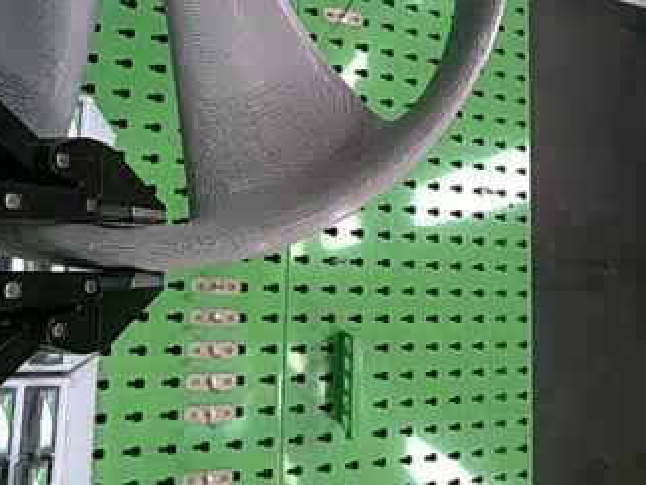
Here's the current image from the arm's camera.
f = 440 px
So is the point at 362,384 further from the camera than 1.5 m, would you say? Reply YES or NO.
Answer:
NO
I want to know how far the point at 87,118 is from the camera.
Answer:
0.542 m
quick check: the point at 606,108 or the point at 87,409 closer to cam?
Answer:
The point at 87,409
What distance is the point at 576,122 from the camera at?
Answer:
0.977 m
Give me the range from the camera to the point at 277,386.
Answer:
0.709 m
How much distance lies between the point at 362,384 and the point at 277,386, point to point?
Answer:
0.140 m
How far off is the point at 412,336 from the point at 606,108?
Answer:
0.743 m
How far off is the point at 412,336 from whoever took this picture?
Answer:
0.773 m
